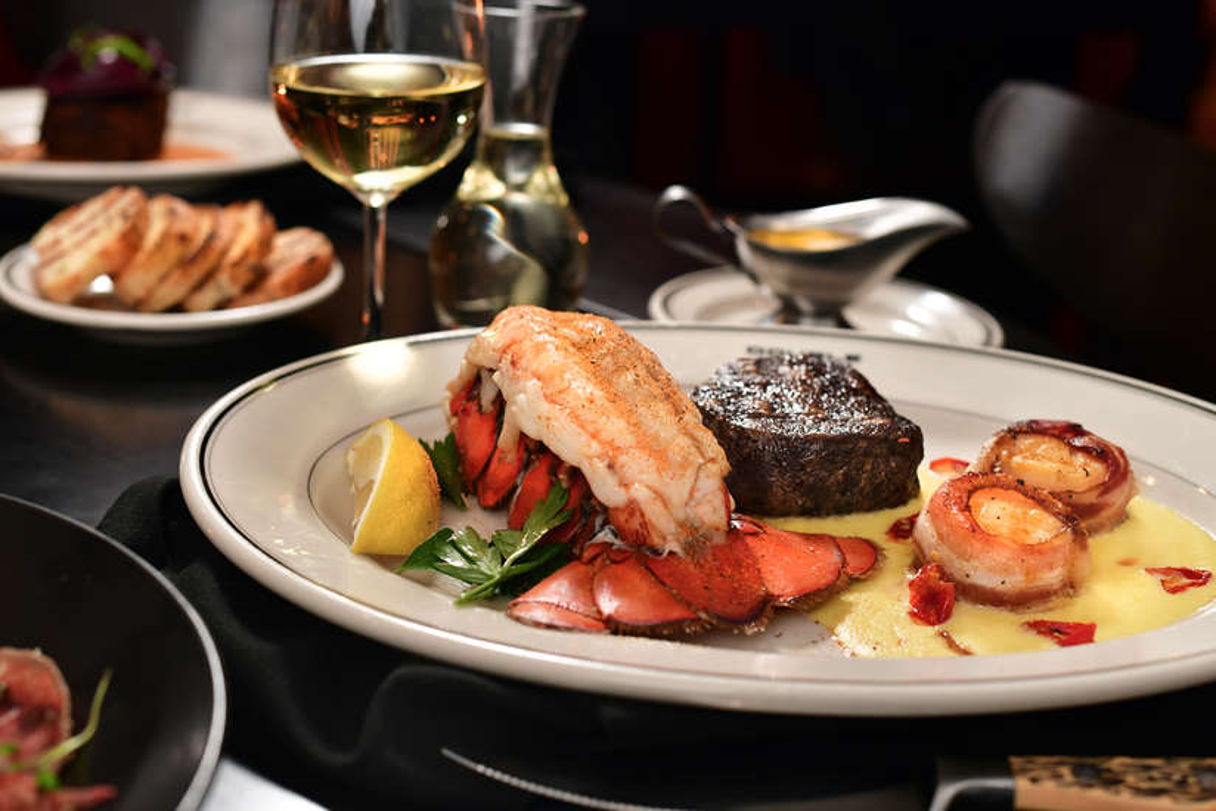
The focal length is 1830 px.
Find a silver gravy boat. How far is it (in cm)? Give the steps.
Position in the image: (822, 257)
Endpoints: (666, 242), (967, 227)
Span in pixels = √((967 − 666)² + (242 − 227)²) = 301 px
Real span ≈ 12.6 cm
Depth = focal length × real span / span in pixels = 1830 × 12.6 / 301 = 76.6 cm
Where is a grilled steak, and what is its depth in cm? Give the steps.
Position in the image: (807, 437)
Endpoints: (692, 395), (917, 481)
Span in pixels = √((917 − 692)² + (481 − 395)²) = 241 px
Real span ≈ 7.5 cm
Depth = focal length × real span / span in pixels = 1830 × 7.5 / 241 = 57.0 cm
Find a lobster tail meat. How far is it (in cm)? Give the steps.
Position in the image: (624, 481)
Endpoints: (468, 348), (769, 617)
Span in pixels = √((769 − 468)² + (617 − 348)²) = 404 px
Real span ≈ 11.2 cm
Depth = focal length × real span / span in pixels = 1830 × 11.2 / 404 = 50.7 cm
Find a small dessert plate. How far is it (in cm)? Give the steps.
Position in the image: (861, 314)
Endpoints: (651, 294), (999, 323)
Span in pixels = √((999 − 651)² + (323 − 294)²) = 349 px
Real span ≈ 15.5 cm
Depth = focal length × real span / span in pixels = 1830 × 15.5 / 349 = 81.3 cm
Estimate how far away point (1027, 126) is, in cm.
106.0
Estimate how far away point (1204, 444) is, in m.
0.598
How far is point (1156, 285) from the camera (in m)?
0.918
